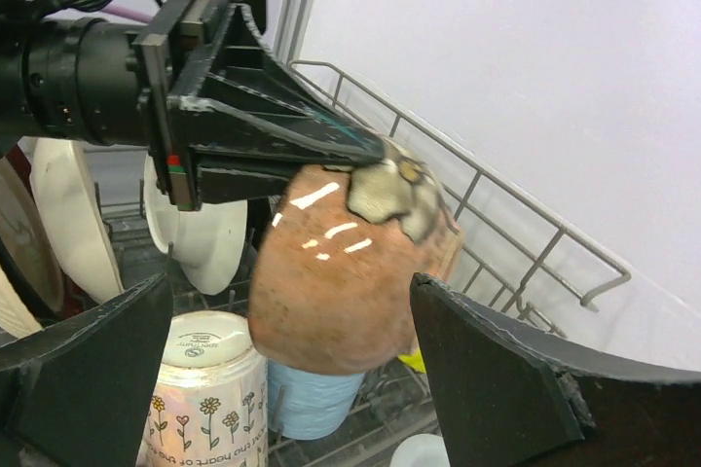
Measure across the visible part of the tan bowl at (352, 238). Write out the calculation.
Real size ≈ 10.6 cm
Edge pixels: (303, 370), (406, 151)
Apparent size = √((406 − 303)² + (370 − 151)²) = 242 px
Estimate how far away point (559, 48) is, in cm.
35.1
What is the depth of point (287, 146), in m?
0.16
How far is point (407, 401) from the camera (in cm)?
41.1
